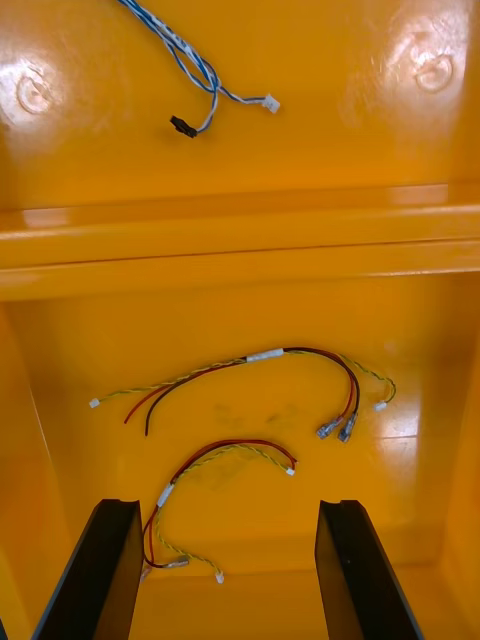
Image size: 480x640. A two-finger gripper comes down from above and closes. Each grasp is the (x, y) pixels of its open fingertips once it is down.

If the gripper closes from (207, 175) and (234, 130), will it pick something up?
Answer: No

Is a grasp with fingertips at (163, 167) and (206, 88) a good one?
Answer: Yes

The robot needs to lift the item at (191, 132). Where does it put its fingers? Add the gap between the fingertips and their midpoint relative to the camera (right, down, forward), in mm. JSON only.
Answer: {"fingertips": [[172, 153], [198, 105]], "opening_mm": 27, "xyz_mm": [-24, -99, 205]}

